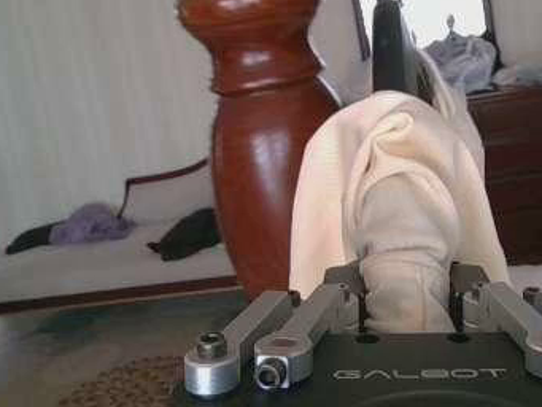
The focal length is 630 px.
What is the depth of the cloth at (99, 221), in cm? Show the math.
Actual span ≈ 36.5 cm
Opposite edges: (53, 227), (125, 219)
Span in pixels = √((125 − 53)² + (227 − 219)²) = 72 px
Depth = focal length × actual span / span in pixels = 630 × 36.5 / 72 = 319.4 cm
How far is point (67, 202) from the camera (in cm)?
357.7
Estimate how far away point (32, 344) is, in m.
3.056
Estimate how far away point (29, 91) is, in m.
3.472
